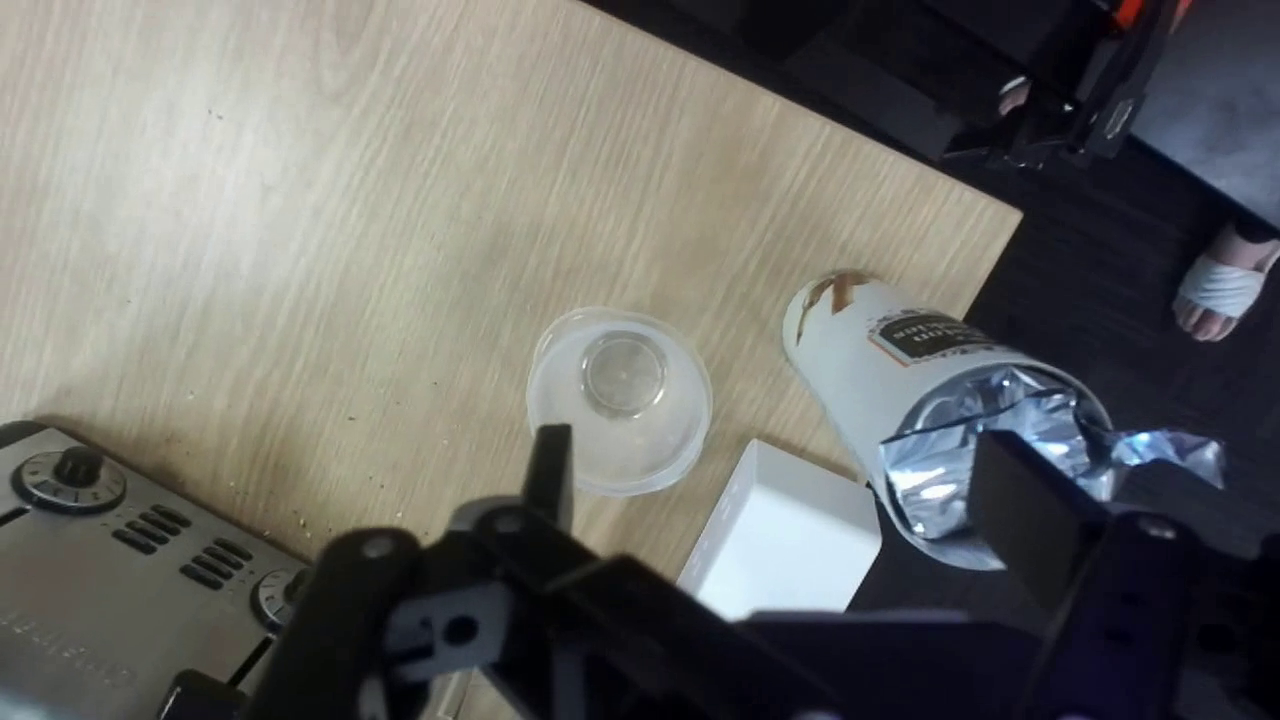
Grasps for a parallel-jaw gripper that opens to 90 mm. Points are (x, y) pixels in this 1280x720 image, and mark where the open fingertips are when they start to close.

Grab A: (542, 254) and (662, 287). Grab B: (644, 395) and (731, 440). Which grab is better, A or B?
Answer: B

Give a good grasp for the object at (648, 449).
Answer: [[569, 428], [694, 326]]

